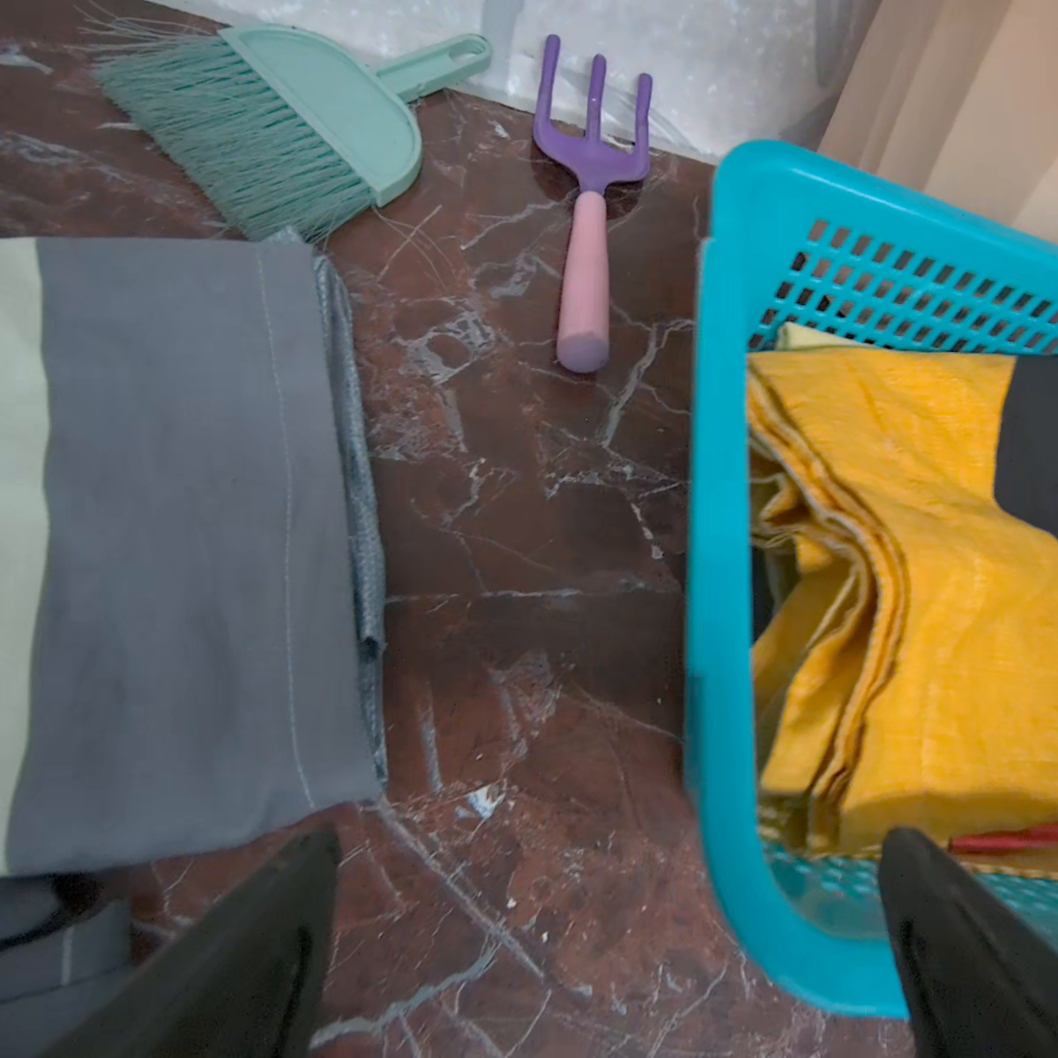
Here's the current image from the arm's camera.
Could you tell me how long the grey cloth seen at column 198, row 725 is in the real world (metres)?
0.205 m
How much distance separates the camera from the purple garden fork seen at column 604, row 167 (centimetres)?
34.4 cm
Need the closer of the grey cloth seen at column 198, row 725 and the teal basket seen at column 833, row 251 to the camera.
the grey cloth
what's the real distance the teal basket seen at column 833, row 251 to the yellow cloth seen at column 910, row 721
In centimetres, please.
17.8 cm
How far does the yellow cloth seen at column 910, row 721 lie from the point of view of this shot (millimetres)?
210 mm
